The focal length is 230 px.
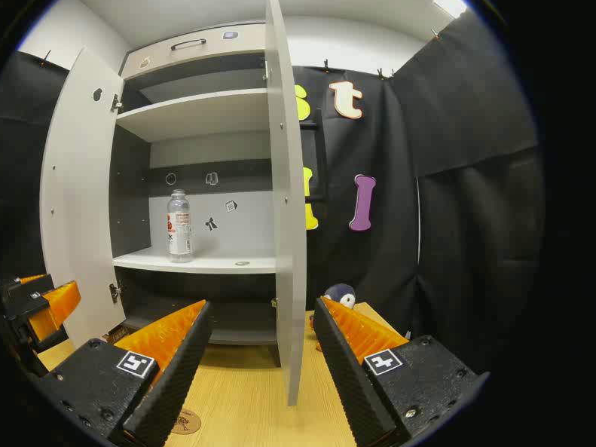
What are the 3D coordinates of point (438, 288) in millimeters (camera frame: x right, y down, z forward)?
(709, 345, 890)

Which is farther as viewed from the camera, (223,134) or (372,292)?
(372,292)

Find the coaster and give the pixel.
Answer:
[186,421]

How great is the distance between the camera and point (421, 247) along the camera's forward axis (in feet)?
3.345

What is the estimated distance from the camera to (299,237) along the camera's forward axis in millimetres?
247

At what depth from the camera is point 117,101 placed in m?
0.410

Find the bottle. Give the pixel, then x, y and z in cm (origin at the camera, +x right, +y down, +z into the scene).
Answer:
[179, 226], at (-30.4, 0.9, 53.6)

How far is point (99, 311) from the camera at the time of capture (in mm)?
367

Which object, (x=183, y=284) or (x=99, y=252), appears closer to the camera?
(x=99, y=252)

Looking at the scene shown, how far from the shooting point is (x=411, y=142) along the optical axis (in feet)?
3.258

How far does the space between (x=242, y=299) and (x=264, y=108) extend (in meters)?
0.723

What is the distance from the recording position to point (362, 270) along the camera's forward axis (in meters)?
1.026

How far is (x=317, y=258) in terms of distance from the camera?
986 mm

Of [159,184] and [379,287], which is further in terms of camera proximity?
[379,287]

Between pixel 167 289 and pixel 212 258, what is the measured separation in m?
0.371

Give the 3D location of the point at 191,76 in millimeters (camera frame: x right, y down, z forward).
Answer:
(-313, -553, 522)

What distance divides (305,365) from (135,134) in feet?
3.207

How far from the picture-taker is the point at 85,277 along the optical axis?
340mm

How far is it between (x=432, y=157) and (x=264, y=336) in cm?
106.3
